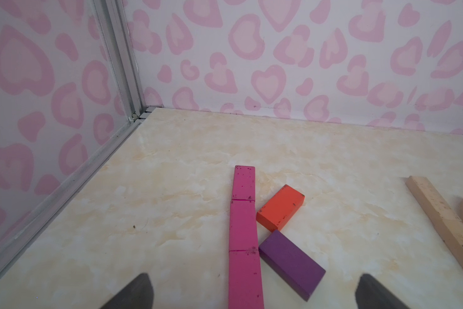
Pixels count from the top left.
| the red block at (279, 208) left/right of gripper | Right. |
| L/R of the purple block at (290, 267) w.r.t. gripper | Right. |
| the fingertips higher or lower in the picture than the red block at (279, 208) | Lower. |
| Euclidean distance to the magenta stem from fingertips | 10.5 cm. |
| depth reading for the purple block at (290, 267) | 19.2 cm. |
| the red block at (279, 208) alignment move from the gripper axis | 2.9 cm right, 6.2 cm down. |
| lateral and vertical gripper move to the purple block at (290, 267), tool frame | 3.3 cm right, 7.7 cm down. |
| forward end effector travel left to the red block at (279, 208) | 13.2 cm. |
